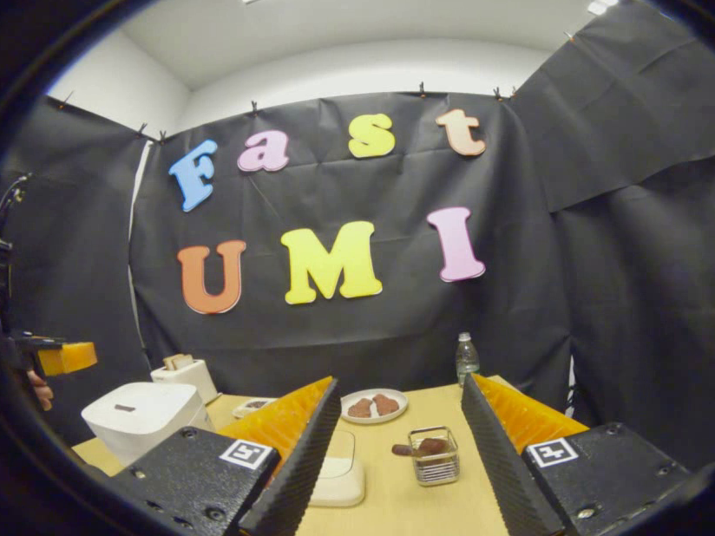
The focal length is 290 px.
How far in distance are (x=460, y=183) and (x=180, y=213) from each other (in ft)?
3.843

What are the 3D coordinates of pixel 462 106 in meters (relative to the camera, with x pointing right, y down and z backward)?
(0.454, -0.861, -1.006)

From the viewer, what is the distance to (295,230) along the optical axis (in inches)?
39.89

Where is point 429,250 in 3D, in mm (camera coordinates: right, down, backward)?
(249, -71, -940)

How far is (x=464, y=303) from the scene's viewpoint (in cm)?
91.0

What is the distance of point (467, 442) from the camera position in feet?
1.385

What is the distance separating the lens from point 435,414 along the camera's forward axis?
589 mm

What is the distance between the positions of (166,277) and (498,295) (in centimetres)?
131.8

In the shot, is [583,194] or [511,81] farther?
[511,81]

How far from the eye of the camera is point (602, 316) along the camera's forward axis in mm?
642

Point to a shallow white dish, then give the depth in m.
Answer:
(338, 473), 0.367 m

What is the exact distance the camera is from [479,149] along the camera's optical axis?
96.6cm

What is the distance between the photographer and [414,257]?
3.119ft

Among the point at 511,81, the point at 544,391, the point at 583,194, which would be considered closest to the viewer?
the point at 583,194

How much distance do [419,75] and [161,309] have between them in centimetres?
173.4

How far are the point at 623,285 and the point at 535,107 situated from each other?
35.26 inches

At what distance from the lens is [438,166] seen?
0.973 metres

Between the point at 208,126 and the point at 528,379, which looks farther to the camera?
the point at 208,126

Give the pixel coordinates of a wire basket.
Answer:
(435,456)
